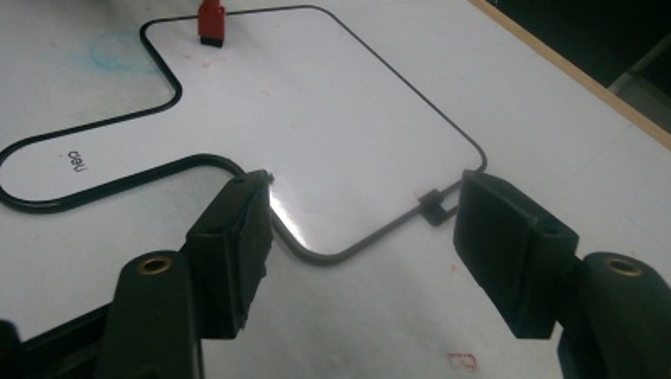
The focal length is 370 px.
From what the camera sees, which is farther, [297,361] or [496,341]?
[496,341]

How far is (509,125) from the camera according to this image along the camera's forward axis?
0.30 m

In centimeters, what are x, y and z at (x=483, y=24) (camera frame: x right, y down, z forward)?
(16.8, -18.8, 41.4)

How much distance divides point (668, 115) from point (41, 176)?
1.77 metres

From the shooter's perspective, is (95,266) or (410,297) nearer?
(95,266)

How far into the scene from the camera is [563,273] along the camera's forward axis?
74mm

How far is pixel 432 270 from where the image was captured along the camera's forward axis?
18.7cm

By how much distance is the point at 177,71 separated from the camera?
21.7 cm

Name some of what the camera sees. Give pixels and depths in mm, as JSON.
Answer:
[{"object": "whiteboard", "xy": [316, 93], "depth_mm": 242}, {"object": "small black clip", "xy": [434, 206], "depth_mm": 209}]

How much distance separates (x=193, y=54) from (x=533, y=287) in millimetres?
229

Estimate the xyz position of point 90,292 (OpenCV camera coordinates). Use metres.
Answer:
(-0.091, 0.038, 0.135)

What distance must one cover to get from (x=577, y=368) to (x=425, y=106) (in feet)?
0.74

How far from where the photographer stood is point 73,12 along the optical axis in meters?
0.23

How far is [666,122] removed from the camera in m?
1.31

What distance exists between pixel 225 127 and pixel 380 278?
4.53 inches

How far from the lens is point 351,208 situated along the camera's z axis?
7.55 inches

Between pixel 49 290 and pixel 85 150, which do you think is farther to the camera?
pixel 85 150

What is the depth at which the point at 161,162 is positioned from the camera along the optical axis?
0.574 feet
